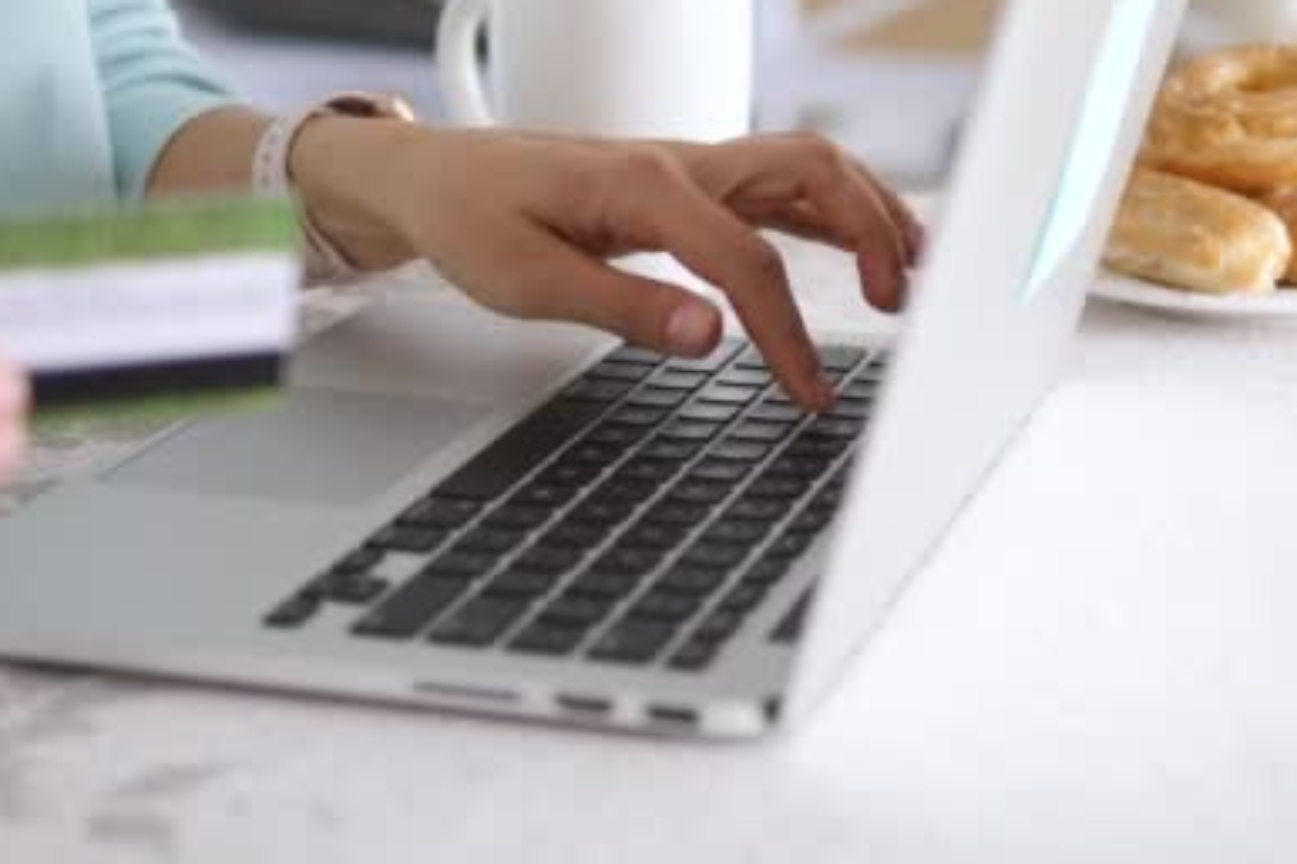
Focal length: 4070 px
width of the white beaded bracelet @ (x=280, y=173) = 5.8 cm
